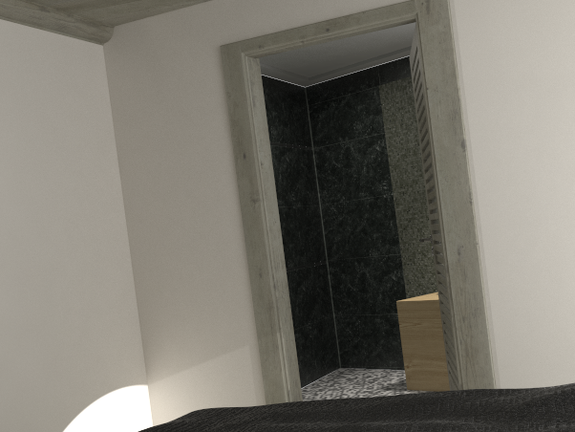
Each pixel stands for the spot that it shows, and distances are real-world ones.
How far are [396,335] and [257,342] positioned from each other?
2.84 metres

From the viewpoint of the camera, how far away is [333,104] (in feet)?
26.7

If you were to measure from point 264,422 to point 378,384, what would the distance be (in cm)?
468

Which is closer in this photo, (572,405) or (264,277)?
(572,405)

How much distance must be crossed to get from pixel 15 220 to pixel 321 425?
2888mm

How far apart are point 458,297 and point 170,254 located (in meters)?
1.98

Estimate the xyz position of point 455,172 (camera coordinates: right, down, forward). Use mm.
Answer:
(863, -230, 4306)

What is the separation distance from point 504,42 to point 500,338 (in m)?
1.53

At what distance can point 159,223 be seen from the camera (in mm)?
5528

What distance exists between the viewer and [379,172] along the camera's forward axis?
771 cm

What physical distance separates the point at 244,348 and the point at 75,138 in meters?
1.59

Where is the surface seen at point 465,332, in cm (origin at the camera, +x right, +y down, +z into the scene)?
(92, 61, 432)

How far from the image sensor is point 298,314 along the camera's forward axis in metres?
7.69

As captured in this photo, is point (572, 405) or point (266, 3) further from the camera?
point (266, 3)

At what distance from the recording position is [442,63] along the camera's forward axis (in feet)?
14.2

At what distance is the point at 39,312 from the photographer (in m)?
4.92

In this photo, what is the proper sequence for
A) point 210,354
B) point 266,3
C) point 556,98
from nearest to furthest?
point 556,98
point 266,3
point 210,354

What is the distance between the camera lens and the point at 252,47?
5.02 meters

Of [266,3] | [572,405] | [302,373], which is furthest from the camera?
[302,373]

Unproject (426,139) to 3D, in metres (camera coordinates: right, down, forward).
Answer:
(0.80, -0.45, 4.86)

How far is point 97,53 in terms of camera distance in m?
5.66

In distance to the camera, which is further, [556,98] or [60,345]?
[60,345]

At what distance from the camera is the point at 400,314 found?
672 centimetres
